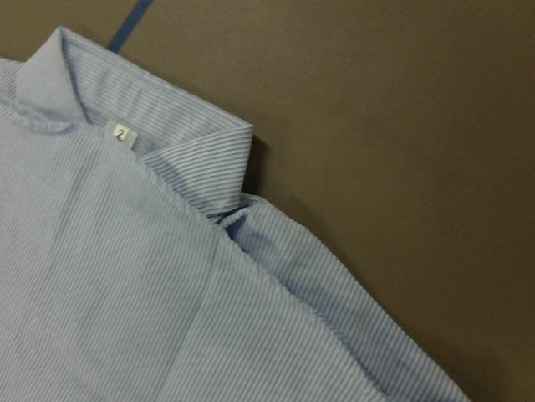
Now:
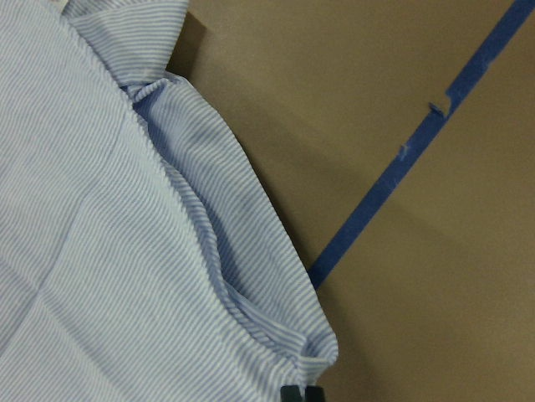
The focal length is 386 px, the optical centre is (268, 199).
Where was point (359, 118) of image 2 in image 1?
out of view
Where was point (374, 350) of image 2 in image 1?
out of view
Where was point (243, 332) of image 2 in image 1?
out of view
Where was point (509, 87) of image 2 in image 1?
out of view
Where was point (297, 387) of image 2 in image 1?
out of view
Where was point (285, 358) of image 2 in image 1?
out of view
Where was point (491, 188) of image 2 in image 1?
out of view
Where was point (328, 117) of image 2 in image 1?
out of view
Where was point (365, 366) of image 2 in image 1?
out of view
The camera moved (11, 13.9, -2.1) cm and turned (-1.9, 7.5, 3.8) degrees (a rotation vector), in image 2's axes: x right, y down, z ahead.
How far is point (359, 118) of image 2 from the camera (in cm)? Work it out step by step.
In image 1: out of view, so can't triangulate
Estimated depth ≈ 20.2 cm
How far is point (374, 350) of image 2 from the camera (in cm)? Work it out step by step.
In image 1: out of view, so can't triangulate
Estimated depth ≈ 20.0 cm
